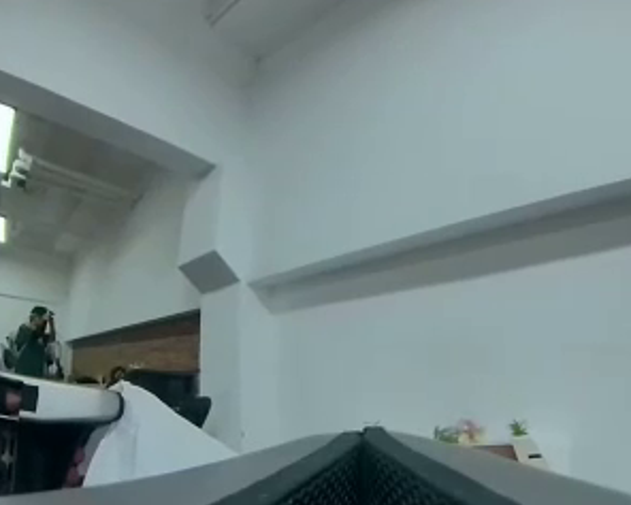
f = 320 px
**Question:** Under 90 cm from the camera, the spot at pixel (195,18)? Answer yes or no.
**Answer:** no

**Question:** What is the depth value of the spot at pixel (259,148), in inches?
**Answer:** 73.9 in

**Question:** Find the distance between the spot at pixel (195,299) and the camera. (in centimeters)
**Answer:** 203.9 cm

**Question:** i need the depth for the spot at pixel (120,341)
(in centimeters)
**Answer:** 330.0 cm

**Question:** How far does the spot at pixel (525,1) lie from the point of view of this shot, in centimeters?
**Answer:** 96.3 cm

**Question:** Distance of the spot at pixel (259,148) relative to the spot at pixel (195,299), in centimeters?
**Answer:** 101.8 cm

